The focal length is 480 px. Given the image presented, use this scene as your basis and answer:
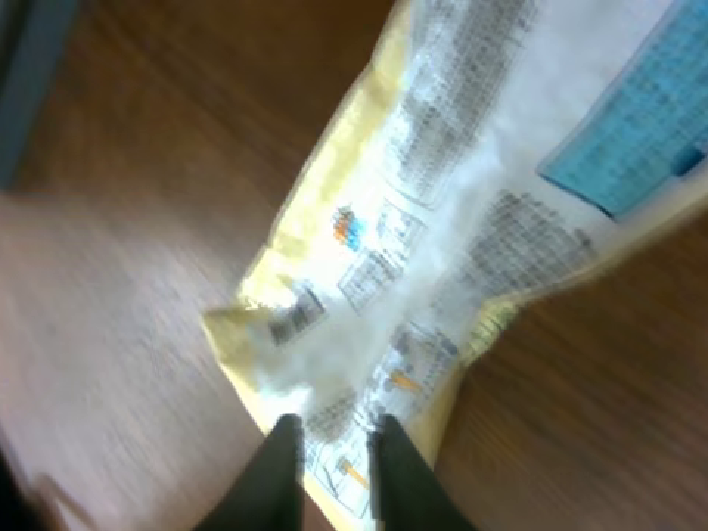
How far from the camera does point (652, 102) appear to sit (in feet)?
0.38

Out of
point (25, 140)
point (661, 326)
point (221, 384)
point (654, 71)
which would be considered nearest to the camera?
point (654, 71)

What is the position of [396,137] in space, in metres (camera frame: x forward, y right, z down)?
(0.157, 0.014, -0.042)

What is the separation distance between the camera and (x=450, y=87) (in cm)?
14.5

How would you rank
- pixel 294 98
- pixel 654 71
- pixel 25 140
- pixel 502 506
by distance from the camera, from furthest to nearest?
pixel 25 140, pixel 294 98, pixel 502 506, pixel 654 71

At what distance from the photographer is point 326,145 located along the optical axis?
18.1cm

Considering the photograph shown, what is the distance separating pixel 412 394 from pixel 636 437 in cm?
8.2

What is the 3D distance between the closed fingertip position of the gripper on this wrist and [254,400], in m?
0.09

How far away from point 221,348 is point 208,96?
0.441 feet

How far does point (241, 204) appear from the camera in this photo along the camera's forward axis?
236 mm

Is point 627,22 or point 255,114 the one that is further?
point 255,114

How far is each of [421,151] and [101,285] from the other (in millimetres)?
236

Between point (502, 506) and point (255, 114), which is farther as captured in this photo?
point (255, 114)

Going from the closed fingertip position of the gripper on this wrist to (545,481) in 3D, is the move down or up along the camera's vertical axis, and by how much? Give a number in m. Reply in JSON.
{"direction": "down", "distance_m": 0.040}

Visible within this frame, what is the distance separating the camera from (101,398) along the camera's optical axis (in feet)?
0.97

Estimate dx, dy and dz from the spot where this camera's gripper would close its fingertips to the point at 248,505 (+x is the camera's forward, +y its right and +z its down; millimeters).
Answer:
(-34, -9, -4)

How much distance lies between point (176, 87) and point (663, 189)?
0.787 ft

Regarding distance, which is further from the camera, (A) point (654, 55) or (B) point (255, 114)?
(B) point (255, 114)

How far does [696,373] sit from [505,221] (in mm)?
79

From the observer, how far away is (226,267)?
0.789ft

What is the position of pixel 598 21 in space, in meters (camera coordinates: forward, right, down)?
(0.122, 0.061, -0.062)

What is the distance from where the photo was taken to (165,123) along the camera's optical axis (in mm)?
265

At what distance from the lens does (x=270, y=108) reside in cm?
22.7

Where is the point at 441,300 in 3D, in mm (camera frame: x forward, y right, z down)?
(128, 23, 9)

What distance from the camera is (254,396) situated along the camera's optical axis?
0.578 ft

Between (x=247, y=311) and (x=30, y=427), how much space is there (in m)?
0.25

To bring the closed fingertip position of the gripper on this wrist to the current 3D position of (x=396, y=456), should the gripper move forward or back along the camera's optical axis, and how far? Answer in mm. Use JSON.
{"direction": "back", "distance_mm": 21}
